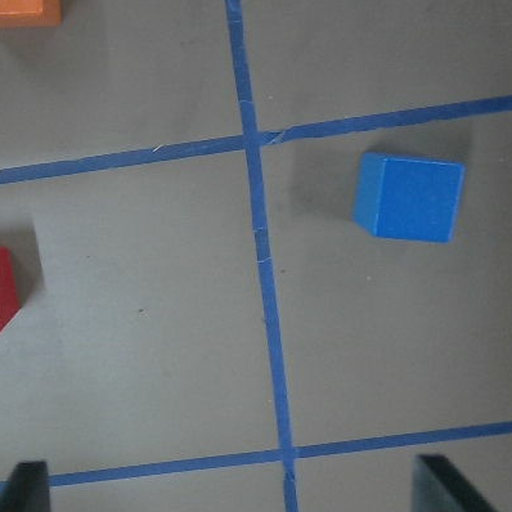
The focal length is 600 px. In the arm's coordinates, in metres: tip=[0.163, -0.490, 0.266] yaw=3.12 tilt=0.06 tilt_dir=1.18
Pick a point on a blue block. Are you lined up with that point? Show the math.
Blue block: at (409, 198)
Going straight down, the gripper lands at: (208, 273)
Offset right in the picture ~ 0.123 m
Offset up in the picture ~ 0.055 m
Picture right, in the arm's axes = (cos(yaw), sin(yaw)) = (cos(3.12), sin(3.12)) = (-1.000, 0.022)
Picture up, in the arm's axes = (-sin(yaw), cos(yaw)) = (-0.022, -1.000)
Move = offset right * picture right + offset up * picture up = 0.123 * (-1.000, 0.022) + 0.055 * (-0.022, -1.000) = (-0.124, -0.052) m
Goal = tip + move = (0.163, -0.490) + (-0.124, -0.052) = (0.039, -0.542) m
Distance to move = sqrt((-0.124)**2 + (-0.052)**2) = 0.134 m
Lined up (within 0.02 m)? 0.134 >= 0.02, so no
